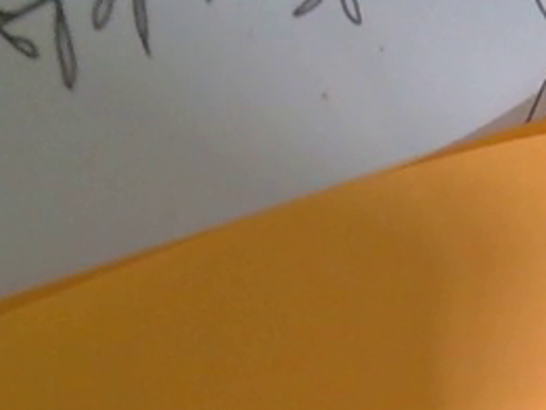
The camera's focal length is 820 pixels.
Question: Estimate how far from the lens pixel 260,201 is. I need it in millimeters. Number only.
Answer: 67

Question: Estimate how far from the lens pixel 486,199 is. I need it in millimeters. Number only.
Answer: 74

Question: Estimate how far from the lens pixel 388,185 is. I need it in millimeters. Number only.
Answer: 70

